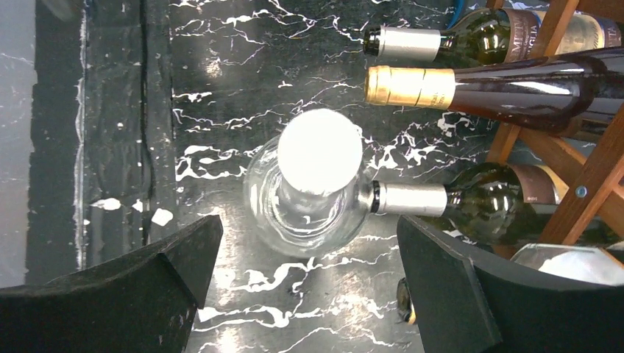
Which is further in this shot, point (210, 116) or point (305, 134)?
point (210, 116)

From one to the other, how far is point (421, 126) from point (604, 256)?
0.708 feet

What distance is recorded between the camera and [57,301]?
53mm

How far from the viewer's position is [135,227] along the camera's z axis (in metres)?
0.35

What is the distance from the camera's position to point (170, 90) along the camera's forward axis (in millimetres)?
374

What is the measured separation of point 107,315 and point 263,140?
1.019ft

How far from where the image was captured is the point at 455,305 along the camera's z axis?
0.09 meters

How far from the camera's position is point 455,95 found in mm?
232

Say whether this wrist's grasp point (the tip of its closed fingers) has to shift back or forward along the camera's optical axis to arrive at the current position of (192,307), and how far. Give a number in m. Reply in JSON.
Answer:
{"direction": "back", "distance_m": 0.035}

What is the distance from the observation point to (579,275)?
0.20 meters

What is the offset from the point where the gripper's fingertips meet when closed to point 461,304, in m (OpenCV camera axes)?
(0.043, 0.015, -0.062)

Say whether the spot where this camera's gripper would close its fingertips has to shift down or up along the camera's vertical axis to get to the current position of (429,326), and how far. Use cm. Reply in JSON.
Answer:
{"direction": "down", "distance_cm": 3.2}

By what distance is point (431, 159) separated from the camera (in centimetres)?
37.4

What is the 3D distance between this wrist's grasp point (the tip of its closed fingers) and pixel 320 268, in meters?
0.21

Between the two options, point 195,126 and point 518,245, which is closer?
point 518,245

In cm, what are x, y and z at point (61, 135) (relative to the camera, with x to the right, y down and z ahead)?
(-28.2, -5.0, 35.4)

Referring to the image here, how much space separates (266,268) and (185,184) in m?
0.13

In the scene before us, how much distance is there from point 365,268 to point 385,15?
312 mm

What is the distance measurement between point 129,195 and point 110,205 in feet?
0.07

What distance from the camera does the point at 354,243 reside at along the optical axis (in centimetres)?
35.2

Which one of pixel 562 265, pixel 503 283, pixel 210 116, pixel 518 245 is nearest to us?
pixel 503 283

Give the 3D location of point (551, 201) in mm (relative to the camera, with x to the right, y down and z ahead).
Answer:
(189, 17, 250)

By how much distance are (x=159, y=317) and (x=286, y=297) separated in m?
0.27

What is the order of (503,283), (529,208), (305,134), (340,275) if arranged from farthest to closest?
(340,275) → (529,208) → (305,134) → (503,283)

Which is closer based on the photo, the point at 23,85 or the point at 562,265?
the point at 562,265

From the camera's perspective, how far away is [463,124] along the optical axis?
384mm

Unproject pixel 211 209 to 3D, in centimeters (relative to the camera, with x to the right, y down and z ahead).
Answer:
(-11.1, 3.2, 35.1)
